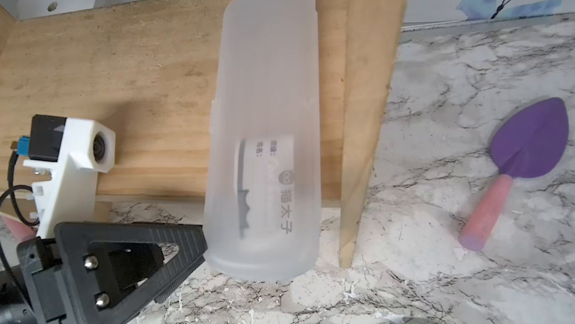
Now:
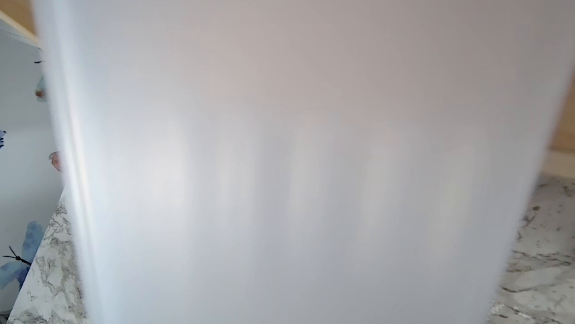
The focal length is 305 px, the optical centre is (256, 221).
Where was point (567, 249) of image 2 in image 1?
hidden
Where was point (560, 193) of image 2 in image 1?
hidden
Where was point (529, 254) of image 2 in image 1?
hidden
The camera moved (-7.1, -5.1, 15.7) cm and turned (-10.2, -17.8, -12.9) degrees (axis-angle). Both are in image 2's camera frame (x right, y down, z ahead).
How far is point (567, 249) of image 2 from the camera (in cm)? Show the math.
Match in image 1: hidden, so can't triangulate
Depth ≈ 23.3 cm
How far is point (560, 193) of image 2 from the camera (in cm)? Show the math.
Match in image 1: hidden, so can't triangulate
Depth ≈ 24.3 cm
